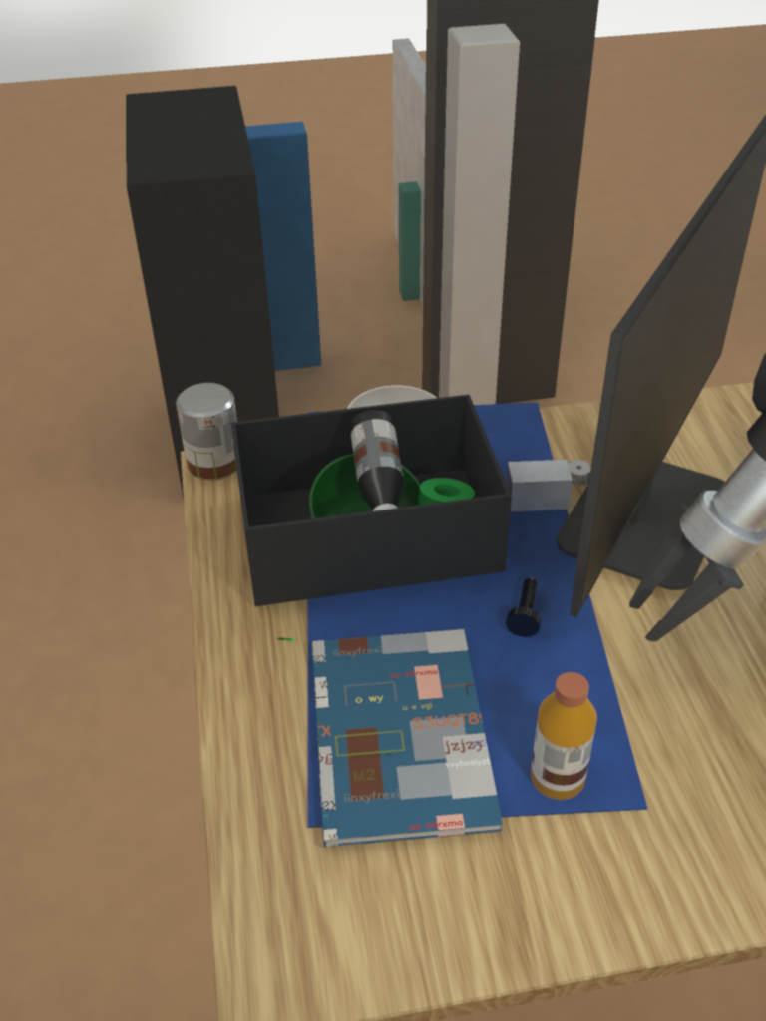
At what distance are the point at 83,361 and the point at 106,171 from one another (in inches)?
54.26

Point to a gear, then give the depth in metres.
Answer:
(579,472), 1.397 metres

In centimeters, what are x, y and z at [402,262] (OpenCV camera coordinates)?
(6.2, -79.4, 343.9)

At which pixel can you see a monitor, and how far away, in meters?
[662, 390], 1.146 meters

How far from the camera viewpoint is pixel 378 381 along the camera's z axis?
3193 mm

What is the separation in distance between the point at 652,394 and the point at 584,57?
1.666m

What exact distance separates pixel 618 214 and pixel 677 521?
333.3cm

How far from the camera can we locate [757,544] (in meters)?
0.831

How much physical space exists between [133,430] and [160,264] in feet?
2.595

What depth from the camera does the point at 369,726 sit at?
1103 millimetres

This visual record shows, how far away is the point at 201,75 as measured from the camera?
5114mm

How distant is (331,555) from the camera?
1216 millimetres

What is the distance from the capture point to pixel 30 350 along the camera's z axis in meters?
3.345

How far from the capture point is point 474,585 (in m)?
1.268

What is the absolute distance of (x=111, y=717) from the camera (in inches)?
89.67

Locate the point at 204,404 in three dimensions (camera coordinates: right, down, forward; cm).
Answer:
(-22.6, -13.5, 136.6)

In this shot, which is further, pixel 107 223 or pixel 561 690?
pixel 107 223

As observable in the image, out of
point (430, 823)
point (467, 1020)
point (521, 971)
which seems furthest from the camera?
point (467, 1020)
